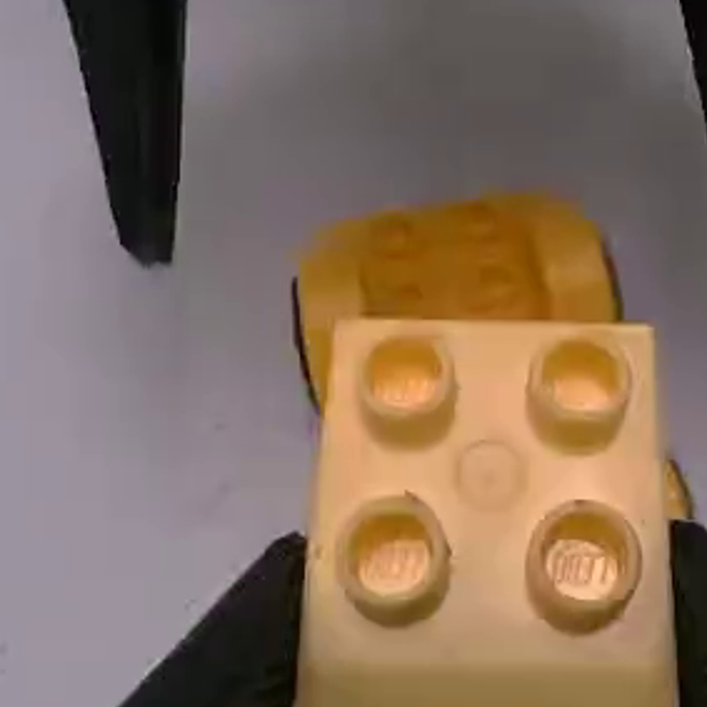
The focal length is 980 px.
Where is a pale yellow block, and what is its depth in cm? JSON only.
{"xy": [490, 638], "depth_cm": 8.0}
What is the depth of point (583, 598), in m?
0.082
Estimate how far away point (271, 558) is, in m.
0.084
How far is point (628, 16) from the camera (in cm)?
26.2
